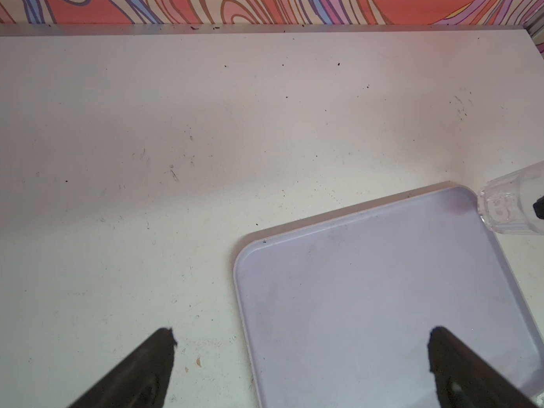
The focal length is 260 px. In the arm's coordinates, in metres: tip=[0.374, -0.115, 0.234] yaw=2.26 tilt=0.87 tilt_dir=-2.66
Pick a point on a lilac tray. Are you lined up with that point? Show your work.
Lilac tray: pixel (349, 286)
Going straight down, the gripper lands at: (252, 321)
Error right in the picture ≈ 0.118 m
Error up in the picture ≈ 0.036 m
Picture right, in the arm's axes = (cos(yaw), sin(yaw)) = (cos(2.26), sin(2.26)) = (-0.636, 0.772)
Picture up, in the arm's axes = (-sin(yaw), cos(yaw)) = (-0.772, -0.636)
Move = error right × picture right + error up × picture up = 0.118 × (-0.636, 0.772) + 0.036 × (-0.772, -0.636) = (-0.103, 0.068) m
Target = tip + move = (0.374, -0.115) + (-0.103, 0.068) = (0.271, -0.047) m
Length of the move = √((-0.103)² + 0.068²) = 0.123 m
Lined up (within 0.02 m)? 0.123 ≥ 0.02, so no
